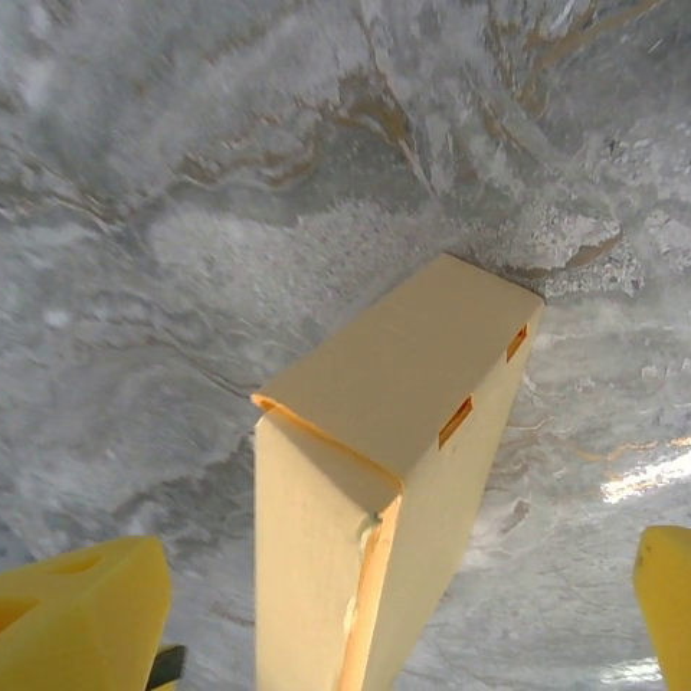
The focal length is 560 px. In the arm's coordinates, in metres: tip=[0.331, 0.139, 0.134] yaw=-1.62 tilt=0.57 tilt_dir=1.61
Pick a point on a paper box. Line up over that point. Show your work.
Paper box: at (379, 431)
Spot straight below the gripper: (595, 303)
Error right in the image ~ -0.024 m
Error up in the image ~ -0.002 m
Image right, in the arm's axes = (cos(yaw), sin(yaw)) = (cos(-1.62), sin(-1.62)) = (-0.049, -0.999)
Image up, in the arm's axes = (-sin(yaw), cos(yaw)) = (0.999, -0.049)
Move = error right * image right + error up * image up = -0.024 * (-0.049, -0.999) + (-0.002) * (0.999, -0.049) = (-0.001, 0.024) m
Goal = tip + move = (0.331, 0.139) + (-0.001, 0.024) = (0.330, 0.163) m
Length of the move = sqrt((-0.001)**2 + 0.024**2) = 0.024 m
Already lined up (within 0.02 m)? 0.024 >= 0.02, so no
